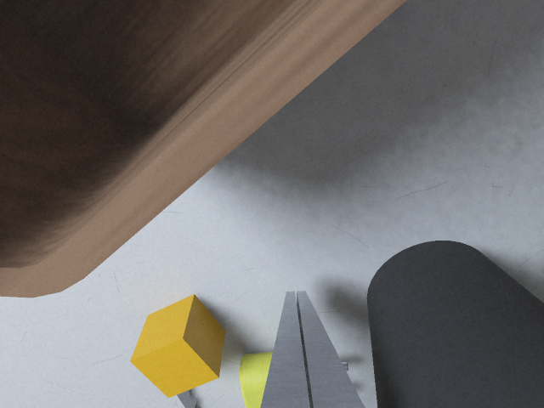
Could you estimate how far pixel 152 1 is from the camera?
11.8 cm

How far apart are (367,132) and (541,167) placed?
0.07m

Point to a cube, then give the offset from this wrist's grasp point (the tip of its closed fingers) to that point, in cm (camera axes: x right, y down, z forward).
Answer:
[180,347], offset (-4.5, 1.7, 0.0)

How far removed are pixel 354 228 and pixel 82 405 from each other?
17.4cm

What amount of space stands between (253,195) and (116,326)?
95mm

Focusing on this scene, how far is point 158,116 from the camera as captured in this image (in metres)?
0.13

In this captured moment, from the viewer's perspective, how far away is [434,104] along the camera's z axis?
0.14 meters

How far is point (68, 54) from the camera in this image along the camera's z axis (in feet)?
0.41

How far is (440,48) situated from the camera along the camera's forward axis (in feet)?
0.42

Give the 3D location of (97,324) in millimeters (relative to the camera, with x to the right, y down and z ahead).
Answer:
(-82, 56, 183)

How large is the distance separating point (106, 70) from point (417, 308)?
12.9 cm

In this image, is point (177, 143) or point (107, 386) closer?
point (177, 143)

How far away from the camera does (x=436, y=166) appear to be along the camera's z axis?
14.6cm

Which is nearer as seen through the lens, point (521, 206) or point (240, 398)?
point (521, 206)

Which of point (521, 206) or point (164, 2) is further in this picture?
point (521, 206)

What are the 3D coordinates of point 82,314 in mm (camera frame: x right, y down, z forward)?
(-87, 51, 180)

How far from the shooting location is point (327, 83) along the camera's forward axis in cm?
13.2

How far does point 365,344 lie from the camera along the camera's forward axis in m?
0.19

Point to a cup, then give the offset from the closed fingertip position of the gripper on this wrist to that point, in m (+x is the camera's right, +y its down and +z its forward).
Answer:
(454, 331), offset (0.043, -0.003, -0.040)
